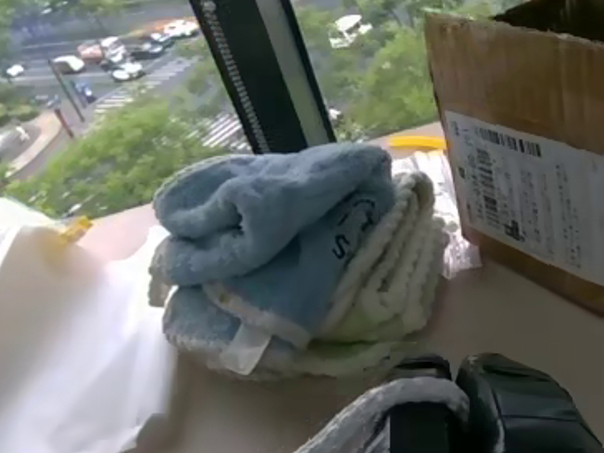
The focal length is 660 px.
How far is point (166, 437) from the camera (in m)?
0.336
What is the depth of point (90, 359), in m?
0.382
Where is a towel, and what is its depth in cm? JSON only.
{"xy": [233, 211], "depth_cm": 31.8}
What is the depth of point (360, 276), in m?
0.320
